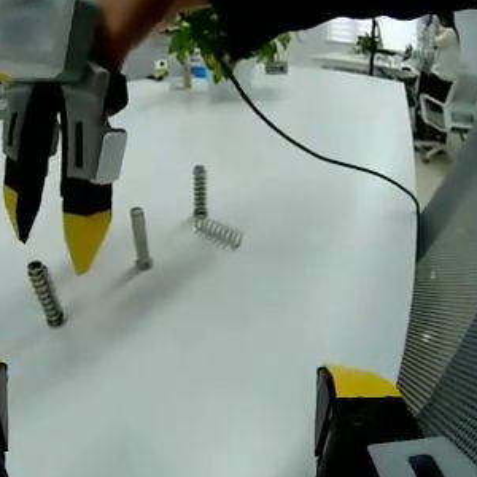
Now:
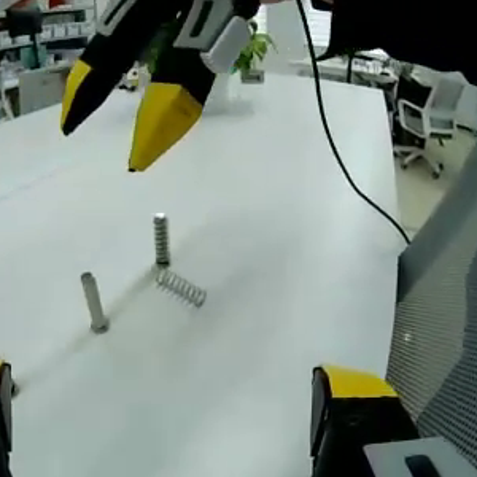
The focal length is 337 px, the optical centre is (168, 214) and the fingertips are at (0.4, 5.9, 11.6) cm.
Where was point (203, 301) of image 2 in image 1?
[240, 243]
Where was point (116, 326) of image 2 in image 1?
[158, 266]
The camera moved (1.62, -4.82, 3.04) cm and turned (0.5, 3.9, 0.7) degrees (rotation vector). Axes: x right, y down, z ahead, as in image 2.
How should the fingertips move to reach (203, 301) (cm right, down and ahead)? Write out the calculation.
Same point in image 1: (240, 243)
Lens distortion: small
Corrected for the turn = (240, 243) rotated by (-0.5, -3.9, -0.7) degrees = (217, 245)
Disparity in y = 245 - 301 = -56 px
Pixels from centre = 245 - 214 = 31 px
Depth = (focal length * move down - pixels from centre * move ahead) / disparity = (337 * (-4.82) - 31 * 3.04) / (-56) = (-1624.34 - 94.24) / (-56) = -1718.58 / (-56) = 30.7 cm
Right of the camera ≈ 3.2 cm
Down from the camera ≈ 8.2 cm
Offset = (right, down, depth) - fingertips = (3.2, 8.2, 30.7) - (0.4, 5.9, 11.6) = (2.8, 2.3, 19.1) cm
Between the fingers? no
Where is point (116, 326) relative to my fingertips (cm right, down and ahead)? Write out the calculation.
Same point in image 1: (158, 266)
Lens distortion: too large to triangulate
Estimated depth ≈ 27.8 cm
Right of the camera ≈ -4.5 cm
Down from the camera ≈ 9.7 cm
Offset = (right, down, depth) - fingertips = (-4.5, 9.7, 27.8) - (0.4, 5.9, 11.6) = (-4.9, 3.8, 16.2) cm
Between the fingers? no
